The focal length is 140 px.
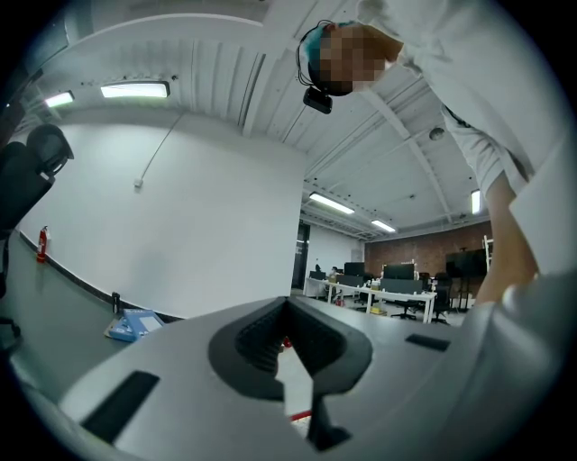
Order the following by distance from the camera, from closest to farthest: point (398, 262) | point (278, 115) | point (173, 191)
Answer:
point (173, 191), point (278, 115), point (398, 262)

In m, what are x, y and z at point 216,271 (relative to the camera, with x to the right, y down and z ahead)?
(-0.697, 0.392, 1.197)

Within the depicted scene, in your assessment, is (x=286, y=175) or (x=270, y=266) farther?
(x=286, y=175)

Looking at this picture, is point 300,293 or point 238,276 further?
point 300,293

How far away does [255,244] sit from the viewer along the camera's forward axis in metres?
1.412

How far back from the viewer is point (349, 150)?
1.707 m

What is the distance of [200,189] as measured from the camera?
1.231 meters

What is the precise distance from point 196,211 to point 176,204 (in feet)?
0.714

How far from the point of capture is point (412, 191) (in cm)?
225.3

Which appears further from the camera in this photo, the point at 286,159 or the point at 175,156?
the point at 286,159

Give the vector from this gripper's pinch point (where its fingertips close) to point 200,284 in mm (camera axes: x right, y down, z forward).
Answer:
(-843, 458, 996)

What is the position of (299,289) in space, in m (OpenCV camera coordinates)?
(0.360, 1.972, 4.359)

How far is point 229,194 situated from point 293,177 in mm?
875

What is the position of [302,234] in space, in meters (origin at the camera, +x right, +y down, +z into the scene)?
(0.470, 0.123, 4.738)

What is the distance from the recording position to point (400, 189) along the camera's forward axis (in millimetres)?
2314

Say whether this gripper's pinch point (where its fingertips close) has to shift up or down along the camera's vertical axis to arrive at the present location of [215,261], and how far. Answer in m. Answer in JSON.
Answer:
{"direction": "down", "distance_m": 0.242}

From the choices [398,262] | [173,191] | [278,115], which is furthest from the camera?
[398,262]

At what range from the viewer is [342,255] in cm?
486.1

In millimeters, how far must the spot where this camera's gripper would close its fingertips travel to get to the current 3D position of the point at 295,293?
4444

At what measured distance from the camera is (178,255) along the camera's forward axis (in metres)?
1.061

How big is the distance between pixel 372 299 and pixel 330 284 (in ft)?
3.605

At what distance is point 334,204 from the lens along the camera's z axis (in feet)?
8.384

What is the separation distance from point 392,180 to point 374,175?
1.369 feet

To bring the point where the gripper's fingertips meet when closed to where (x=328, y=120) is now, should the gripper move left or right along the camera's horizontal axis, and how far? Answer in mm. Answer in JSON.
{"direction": "right", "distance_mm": 479}

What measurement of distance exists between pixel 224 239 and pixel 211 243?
0.419 ft

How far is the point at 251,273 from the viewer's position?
1.341 metres

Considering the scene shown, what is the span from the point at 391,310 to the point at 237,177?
4.751m
